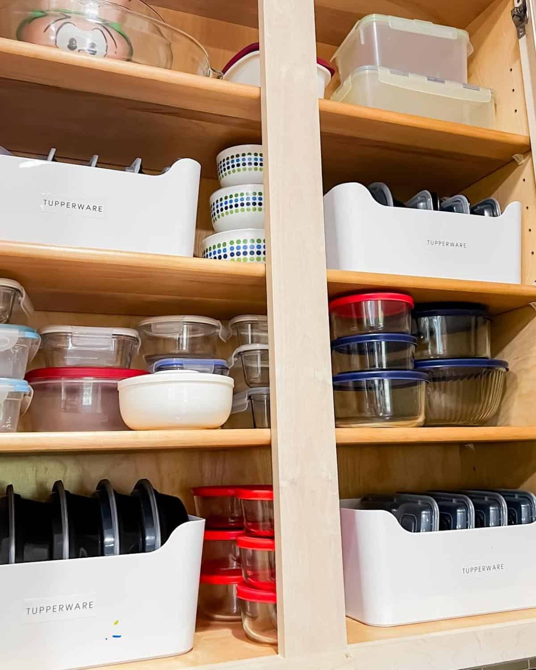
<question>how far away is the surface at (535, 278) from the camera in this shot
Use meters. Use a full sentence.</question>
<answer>The distance between the lens and the surface at (535, 278) is 1.854 m.</answer>
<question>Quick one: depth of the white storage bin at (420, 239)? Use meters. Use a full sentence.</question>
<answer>Seen from the camera, the white storage bin at (420, 239) lies at a depth of 1.774 m.</answer>
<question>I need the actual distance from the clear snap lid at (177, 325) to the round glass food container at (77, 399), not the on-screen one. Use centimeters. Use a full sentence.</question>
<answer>The clear snap lid at (177, 325) and the round glass food container at (77, 399) sit about 22.3 cm from each other.</answer>
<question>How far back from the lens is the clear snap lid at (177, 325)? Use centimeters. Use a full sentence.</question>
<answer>The distance between the lens and the clear snap lid at (177, 325) is 173.2 cm.</answer>
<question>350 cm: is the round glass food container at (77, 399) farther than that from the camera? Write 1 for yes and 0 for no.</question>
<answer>0</answer>
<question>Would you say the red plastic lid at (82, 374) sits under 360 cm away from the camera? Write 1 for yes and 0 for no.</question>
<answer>1</answer>
